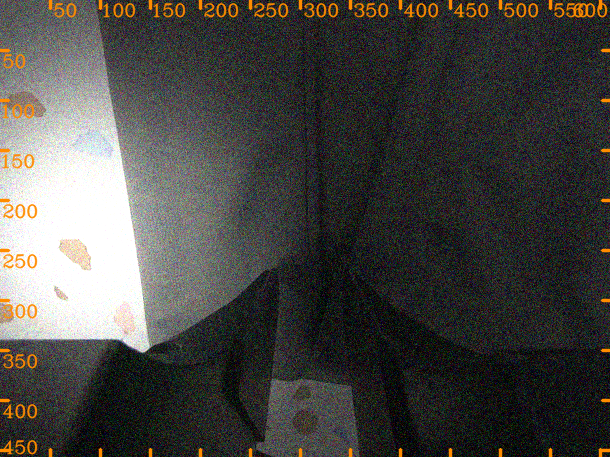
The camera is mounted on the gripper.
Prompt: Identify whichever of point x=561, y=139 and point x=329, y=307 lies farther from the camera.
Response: Point x=329, y=307.

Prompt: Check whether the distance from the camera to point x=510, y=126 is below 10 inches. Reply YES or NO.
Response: YES.

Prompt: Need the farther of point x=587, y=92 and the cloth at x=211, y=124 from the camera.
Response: The cloth at x=211, y=124.

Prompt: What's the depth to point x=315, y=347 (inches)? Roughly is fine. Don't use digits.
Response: Seven inches.

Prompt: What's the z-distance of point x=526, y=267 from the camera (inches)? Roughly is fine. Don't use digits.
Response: Six inches.

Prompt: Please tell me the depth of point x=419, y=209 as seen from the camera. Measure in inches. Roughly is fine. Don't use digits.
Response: Six inches.

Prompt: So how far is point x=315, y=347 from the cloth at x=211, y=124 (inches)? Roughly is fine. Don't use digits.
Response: Four inches.

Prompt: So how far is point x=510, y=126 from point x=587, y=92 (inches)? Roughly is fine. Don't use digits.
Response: One inch.

